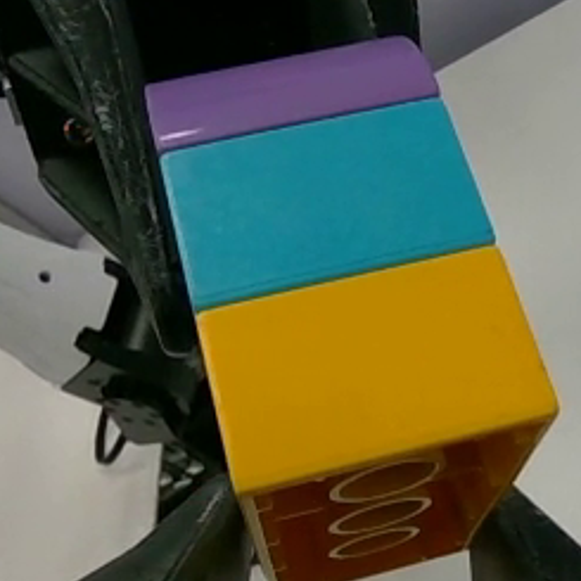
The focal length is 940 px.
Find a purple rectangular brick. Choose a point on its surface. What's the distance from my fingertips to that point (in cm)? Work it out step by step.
Where the fingertips would meet: at (359, 495), depth ≈ 14.9 cm
Purple rectangular brick: at (359, 77), depth ≈ 10.5 cm
Forward = object depth - fingertip depth = 10.5 - 14.9 = -4.4 cm
Right of the fingertips ≈ 0.0 cm
Down from the fingertips ≈ -5.3 cm
Distance = √(forward² + right² + down²) = √((-4.4)² + 0.0² + (-5.3)²) = 6.9 cm
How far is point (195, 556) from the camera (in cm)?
10.6
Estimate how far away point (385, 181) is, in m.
0.10
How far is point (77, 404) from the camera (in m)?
0.76
